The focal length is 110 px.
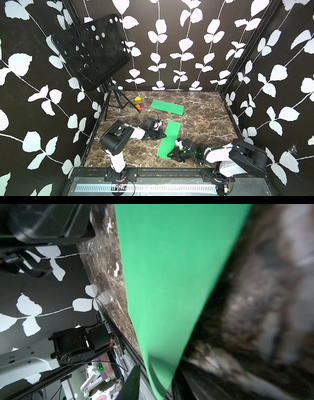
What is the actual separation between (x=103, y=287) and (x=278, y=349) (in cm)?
28.7

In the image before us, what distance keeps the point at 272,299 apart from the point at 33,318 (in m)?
0.700

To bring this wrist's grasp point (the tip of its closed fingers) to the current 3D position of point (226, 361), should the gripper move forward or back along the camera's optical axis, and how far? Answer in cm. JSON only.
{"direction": "back", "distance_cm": 4.2}

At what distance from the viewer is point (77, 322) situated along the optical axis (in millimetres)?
557

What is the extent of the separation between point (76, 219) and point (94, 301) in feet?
1.866

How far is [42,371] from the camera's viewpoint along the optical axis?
0.788 feet

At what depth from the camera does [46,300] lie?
1.561ft

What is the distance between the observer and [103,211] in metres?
0.103

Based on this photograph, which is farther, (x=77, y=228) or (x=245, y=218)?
(x=77, y=228)

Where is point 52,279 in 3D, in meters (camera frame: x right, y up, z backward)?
(-0.443, 0.102, -0.476)

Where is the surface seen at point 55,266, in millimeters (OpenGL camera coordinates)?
(-428, 154, -473)

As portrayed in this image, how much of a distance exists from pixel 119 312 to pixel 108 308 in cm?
10.3

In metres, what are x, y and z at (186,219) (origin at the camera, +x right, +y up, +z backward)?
(0.011, 0.028, -0.039)

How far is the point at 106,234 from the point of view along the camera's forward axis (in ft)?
0.375

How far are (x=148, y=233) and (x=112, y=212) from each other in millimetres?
56

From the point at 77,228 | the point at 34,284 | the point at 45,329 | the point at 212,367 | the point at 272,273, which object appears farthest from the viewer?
the point at 45,329

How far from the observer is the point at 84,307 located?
0.561m

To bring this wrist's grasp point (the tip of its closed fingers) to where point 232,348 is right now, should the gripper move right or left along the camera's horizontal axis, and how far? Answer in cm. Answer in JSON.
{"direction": "right", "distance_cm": 3.3}

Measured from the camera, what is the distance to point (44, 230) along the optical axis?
0.228 ft

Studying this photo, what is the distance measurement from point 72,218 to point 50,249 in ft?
1.812

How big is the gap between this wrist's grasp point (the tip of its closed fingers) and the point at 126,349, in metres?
0.211

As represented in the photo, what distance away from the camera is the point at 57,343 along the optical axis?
274mm

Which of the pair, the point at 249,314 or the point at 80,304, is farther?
the point at 80,304

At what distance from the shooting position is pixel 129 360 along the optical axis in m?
0.279

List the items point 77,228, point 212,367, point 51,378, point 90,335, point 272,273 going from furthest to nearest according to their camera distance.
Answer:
point 90,335 > point 51,378 > point 77,228 > point 212,367 > point 272,273

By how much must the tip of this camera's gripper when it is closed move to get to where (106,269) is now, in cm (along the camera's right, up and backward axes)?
(-8.1, 10.5, -8.6)
